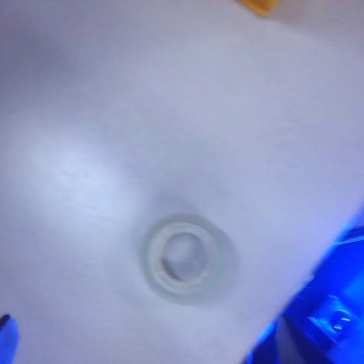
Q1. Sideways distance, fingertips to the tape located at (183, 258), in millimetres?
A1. Right 11 mm.

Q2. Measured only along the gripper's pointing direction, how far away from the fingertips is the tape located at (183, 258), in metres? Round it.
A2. Roughly 0.09 m.

